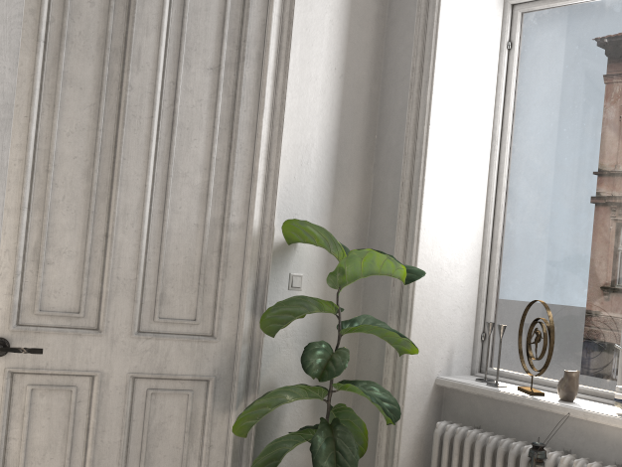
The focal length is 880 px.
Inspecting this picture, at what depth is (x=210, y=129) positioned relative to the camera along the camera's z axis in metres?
3.96

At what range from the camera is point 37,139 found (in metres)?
3.77

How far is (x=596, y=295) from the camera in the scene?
155 inches

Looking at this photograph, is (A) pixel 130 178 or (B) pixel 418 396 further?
(B) pixel 418 396

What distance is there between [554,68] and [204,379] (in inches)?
87.6

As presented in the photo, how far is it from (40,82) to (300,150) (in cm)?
117

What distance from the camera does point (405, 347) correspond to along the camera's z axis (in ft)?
13.0

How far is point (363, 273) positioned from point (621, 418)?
121 centimetres

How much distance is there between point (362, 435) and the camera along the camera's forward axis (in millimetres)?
3998

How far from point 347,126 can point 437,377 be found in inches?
51.2

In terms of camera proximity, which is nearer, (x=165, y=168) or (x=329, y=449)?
(x=329, y=449)

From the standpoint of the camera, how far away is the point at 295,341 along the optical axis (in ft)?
13.7

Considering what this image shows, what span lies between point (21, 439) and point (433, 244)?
202 centimetres

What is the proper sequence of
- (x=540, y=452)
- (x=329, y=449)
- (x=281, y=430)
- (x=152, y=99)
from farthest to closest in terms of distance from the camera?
(x=281, y=430), (x=152, y=99), (x=329, y=449), (x=540, y=452)

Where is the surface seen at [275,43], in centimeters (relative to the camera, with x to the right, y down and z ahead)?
(-16, -86, 402)

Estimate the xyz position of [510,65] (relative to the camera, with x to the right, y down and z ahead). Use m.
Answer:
(1.01, -0.86, 4.43)

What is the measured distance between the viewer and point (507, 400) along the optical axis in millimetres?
3917

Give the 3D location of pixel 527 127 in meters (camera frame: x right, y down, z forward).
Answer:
(1.08, -0.53, 4.33)

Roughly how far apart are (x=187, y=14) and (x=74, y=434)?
6.17 feet

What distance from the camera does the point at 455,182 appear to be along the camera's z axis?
4.29m

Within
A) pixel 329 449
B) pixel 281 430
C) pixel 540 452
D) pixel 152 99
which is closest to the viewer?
pixel 540 452

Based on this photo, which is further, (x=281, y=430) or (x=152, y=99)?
(x=281, y=430)

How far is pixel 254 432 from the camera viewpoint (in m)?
3.99
